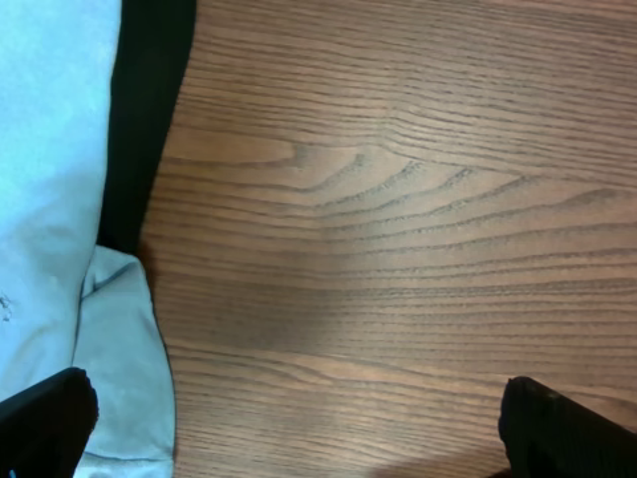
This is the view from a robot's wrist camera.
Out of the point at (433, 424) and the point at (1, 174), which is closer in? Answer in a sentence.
Of the two, the point at (433, 424) and the point at (1, 174), the one nearest the camera is the point at (1, 174).

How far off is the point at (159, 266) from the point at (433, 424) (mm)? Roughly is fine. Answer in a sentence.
Taking depth into account, the point at (433, 424) and the point at (159, 266) are 191 millimetres apart.

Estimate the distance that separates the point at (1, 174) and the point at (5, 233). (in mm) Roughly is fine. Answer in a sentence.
Measured in 3D, the distance from the point at (1, 174) to the point at (5, 233) is 31 millimetres.

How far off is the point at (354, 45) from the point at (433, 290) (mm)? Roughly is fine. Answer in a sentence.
The point at (433, 290) and the point at (354, 45) sit about 146 millimetres from each other.

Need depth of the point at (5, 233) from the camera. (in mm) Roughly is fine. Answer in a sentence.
The scene depth at the point at (5, 233) is 216 millimetres.

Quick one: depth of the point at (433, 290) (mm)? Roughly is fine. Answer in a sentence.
From the lens, the point at (433, 290) is about 257 millimetres away.

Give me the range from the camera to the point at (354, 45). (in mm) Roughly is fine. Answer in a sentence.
The z-distance from the camera to the point at (354, 45) is 238 millimetres.

